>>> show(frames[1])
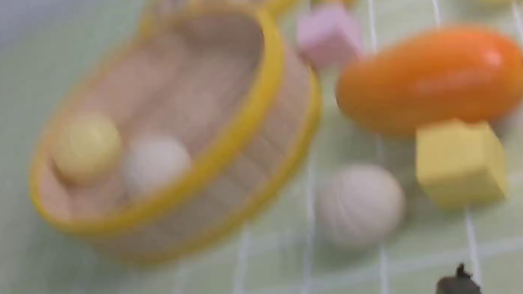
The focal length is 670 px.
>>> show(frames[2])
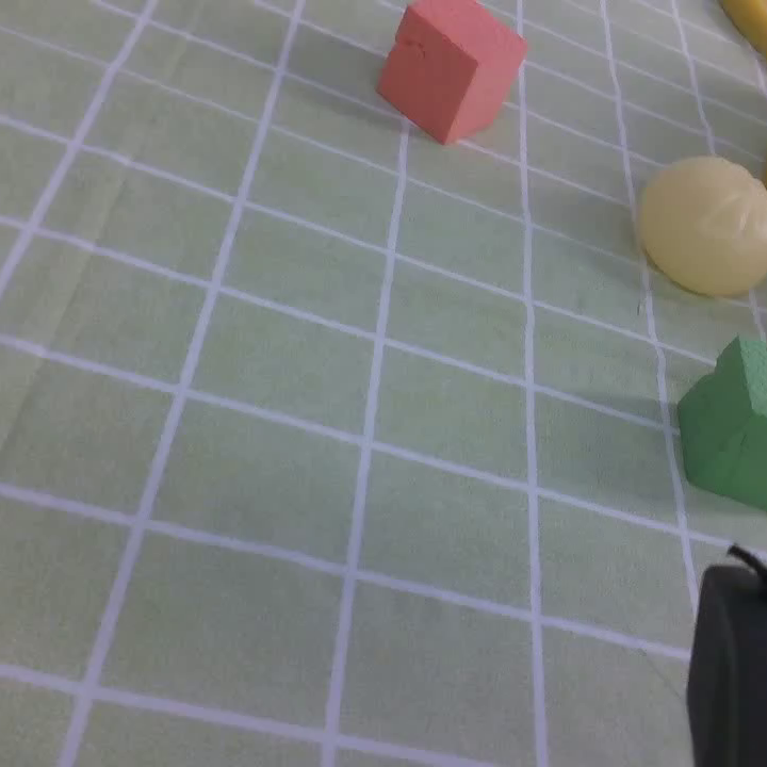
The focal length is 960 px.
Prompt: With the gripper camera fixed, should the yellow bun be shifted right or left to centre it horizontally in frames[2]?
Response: left

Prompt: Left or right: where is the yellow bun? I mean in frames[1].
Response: left

